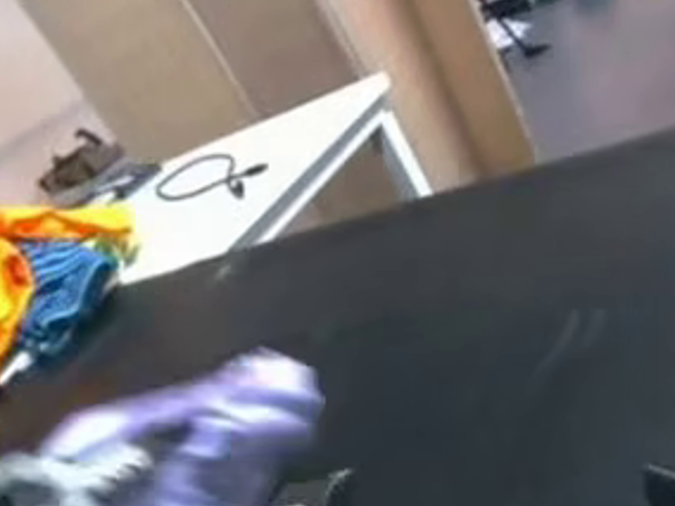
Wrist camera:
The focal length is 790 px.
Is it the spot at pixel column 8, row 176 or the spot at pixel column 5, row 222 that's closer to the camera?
spot at pixel column 5, row 222
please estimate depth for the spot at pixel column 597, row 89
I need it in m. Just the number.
3.31
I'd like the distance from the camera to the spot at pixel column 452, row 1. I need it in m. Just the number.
2.35
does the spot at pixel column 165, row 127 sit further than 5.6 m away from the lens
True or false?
false
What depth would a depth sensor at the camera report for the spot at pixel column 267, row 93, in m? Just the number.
2.50
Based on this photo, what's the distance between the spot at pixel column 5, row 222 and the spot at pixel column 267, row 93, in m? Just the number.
1.54
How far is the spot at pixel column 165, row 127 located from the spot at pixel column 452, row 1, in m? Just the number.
1.03
